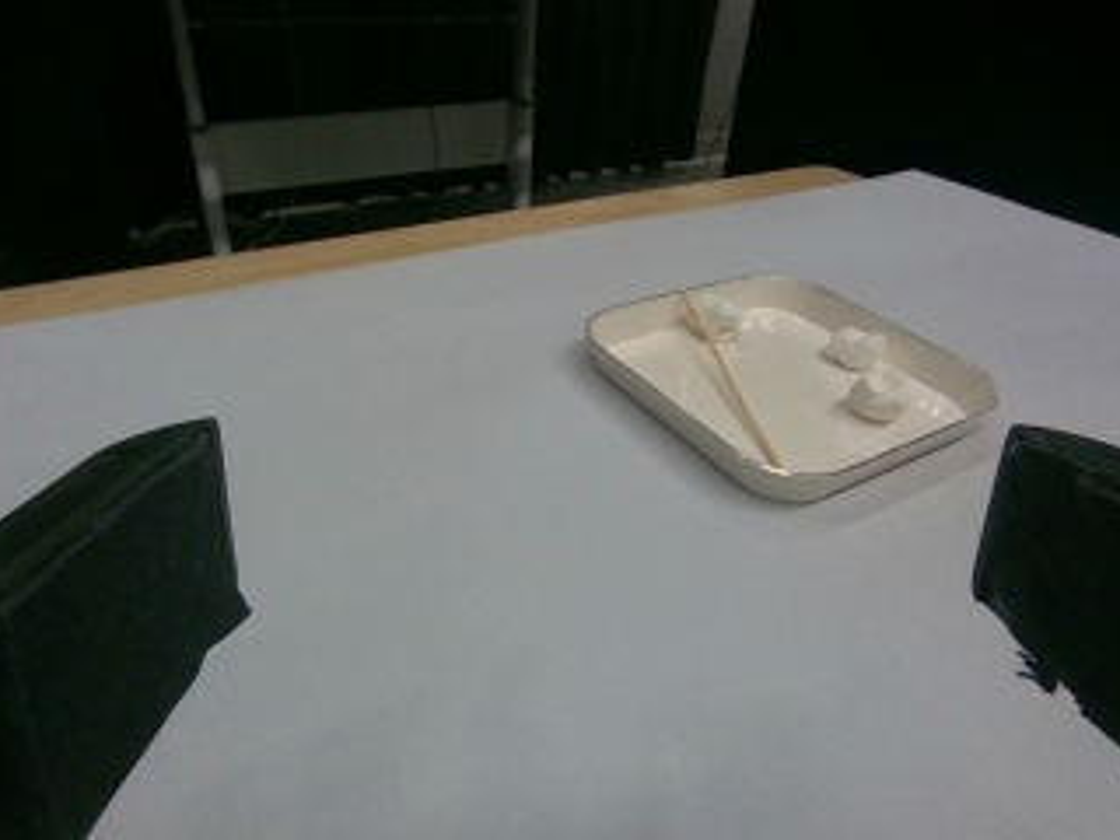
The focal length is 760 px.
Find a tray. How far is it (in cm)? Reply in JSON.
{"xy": [771, 481], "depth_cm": 28.6}
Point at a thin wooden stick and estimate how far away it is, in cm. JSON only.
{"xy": [733, 397], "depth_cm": 35.5}
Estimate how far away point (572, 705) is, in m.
0.219
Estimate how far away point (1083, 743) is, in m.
0.214
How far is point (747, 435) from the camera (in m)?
0.330
